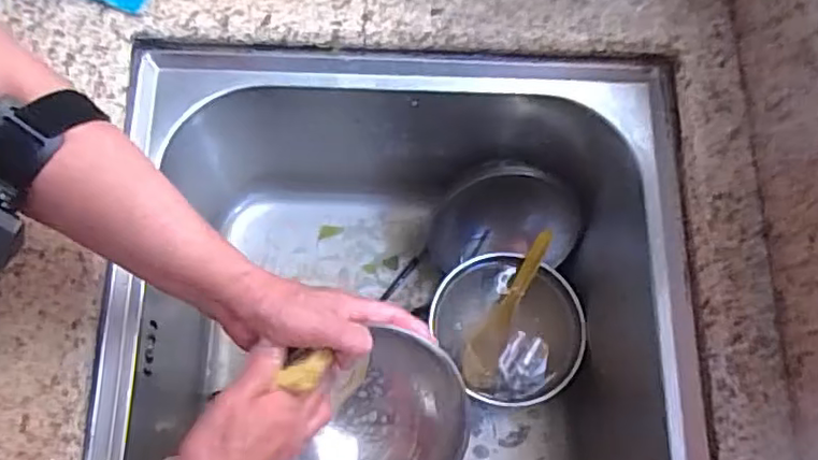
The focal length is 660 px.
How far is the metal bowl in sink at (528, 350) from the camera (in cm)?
65.3
